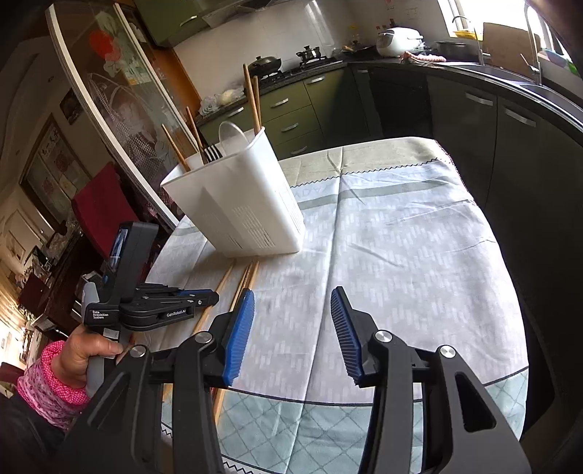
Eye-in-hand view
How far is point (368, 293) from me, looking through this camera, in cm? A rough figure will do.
22 centimetres.
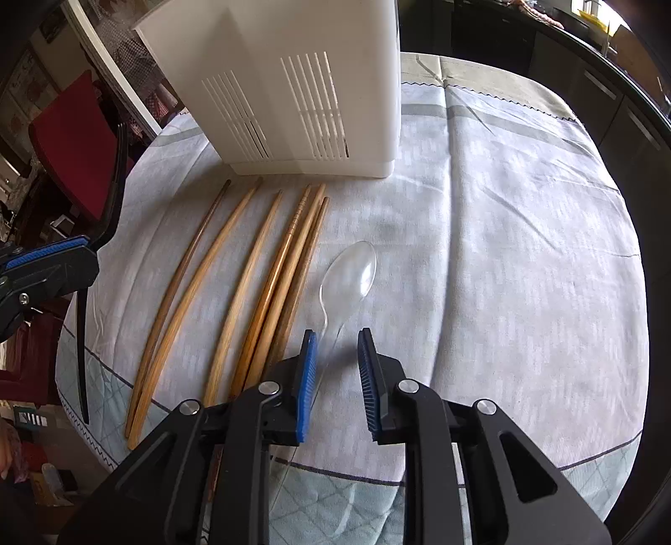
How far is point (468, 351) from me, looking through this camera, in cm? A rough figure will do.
12 centimetres.
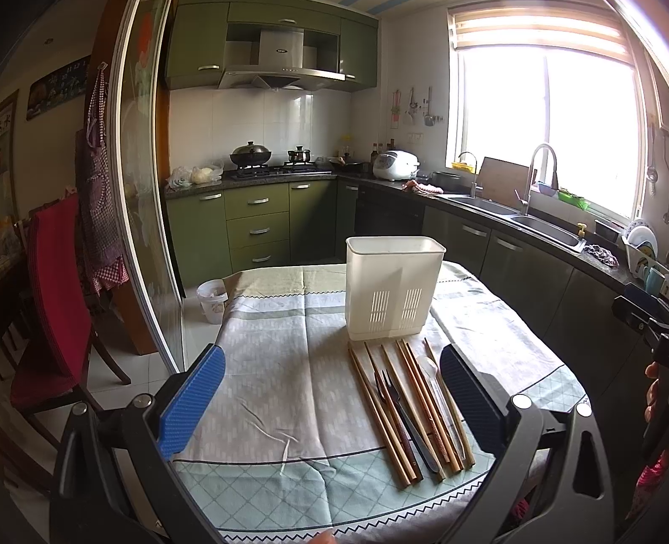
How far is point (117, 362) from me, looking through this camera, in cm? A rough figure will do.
107 centimetres.
